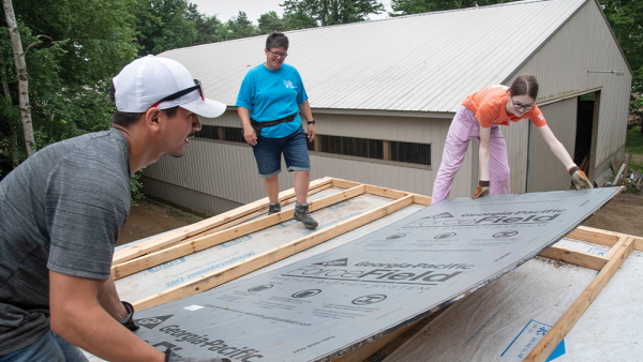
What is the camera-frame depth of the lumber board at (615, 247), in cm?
319.9
